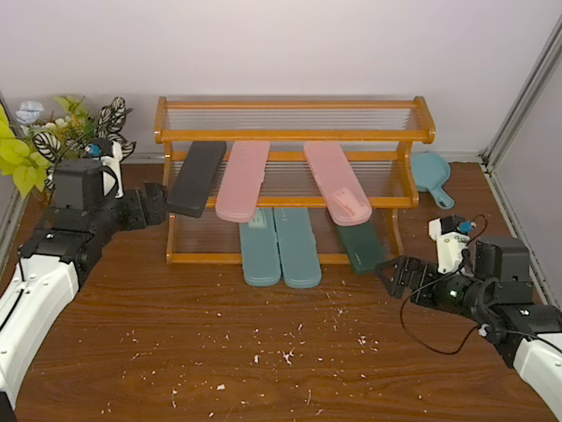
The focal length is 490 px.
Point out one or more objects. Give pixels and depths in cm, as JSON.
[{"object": "orange wooden shelf rack", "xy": [333, 179], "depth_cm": 96.0}]
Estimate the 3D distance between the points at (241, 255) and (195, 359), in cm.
22.5
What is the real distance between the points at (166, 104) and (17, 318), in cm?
53.1
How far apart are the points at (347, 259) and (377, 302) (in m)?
0.102
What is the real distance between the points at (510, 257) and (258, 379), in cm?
47.2
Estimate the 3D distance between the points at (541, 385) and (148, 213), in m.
0.554
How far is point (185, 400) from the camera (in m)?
0.859
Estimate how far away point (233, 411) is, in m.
0.849
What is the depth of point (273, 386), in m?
0.879
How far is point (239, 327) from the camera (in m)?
0.950
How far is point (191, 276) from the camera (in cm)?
102.2
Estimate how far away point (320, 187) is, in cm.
95.5
